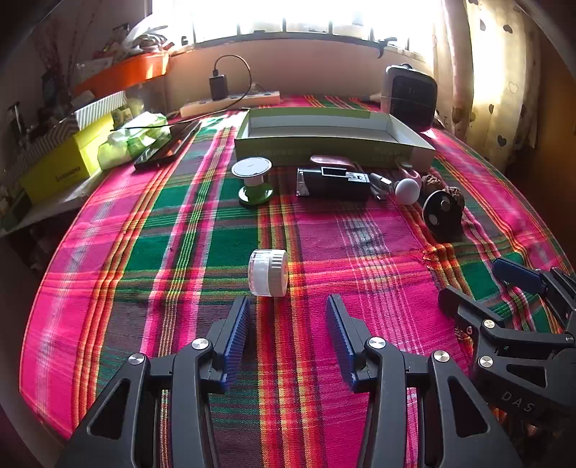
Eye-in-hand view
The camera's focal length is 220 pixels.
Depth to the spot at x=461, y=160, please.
28.8cm.
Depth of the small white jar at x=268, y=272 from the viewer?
11.4cm.
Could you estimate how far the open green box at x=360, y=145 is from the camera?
21.3cm.
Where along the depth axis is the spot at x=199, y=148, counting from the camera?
28.6cm.
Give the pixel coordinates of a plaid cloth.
x=202, y=230
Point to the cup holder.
The camera can't see the cup holder from here.
